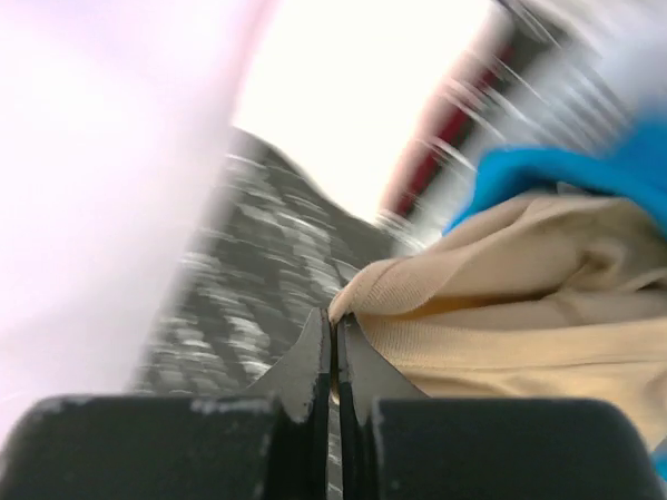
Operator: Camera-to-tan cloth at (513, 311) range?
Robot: It's roughly 19.0 cm from the lens.
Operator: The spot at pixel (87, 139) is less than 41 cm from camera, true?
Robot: No.
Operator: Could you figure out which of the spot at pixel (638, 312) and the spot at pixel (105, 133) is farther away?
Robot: I think the spot at pixel (105, 133).
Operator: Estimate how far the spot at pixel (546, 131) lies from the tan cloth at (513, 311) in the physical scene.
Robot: Roughly 27.3 cm.
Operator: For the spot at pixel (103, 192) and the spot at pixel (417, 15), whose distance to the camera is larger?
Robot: The spot at pixel (103, 192) is further away.
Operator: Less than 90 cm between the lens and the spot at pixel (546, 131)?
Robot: Yes.
